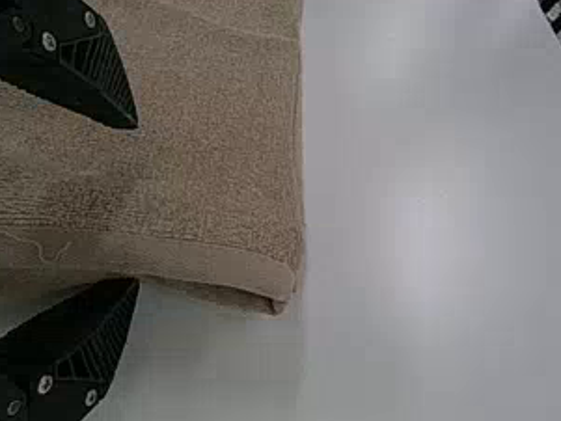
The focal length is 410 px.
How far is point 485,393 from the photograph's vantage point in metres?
0.216

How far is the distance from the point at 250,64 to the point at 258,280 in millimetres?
157

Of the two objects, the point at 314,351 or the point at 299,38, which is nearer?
the point at 314,351

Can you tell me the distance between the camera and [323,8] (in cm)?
37.1

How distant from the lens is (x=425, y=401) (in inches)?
7.97

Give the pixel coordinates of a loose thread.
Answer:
(51, 258)

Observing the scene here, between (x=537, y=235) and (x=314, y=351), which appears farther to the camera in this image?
(x=537, y=235)

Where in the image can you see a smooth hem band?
(168, 254)

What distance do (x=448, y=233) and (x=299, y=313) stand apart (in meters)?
0.129

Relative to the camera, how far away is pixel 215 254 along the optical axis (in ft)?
0.588

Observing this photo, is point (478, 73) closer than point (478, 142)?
No

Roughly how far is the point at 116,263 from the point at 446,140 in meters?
0.268

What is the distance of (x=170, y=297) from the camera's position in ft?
0.612

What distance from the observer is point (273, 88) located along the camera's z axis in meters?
0.265

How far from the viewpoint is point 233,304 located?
19.5 centimetres

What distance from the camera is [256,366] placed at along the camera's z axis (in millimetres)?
184

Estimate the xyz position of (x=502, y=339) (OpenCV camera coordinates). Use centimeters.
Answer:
(13.4, 7.8, 24.0)

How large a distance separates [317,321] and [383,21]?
323 millimetres

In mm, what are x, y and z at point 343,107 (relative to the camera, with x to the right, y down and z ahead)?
(48, -78, 304)
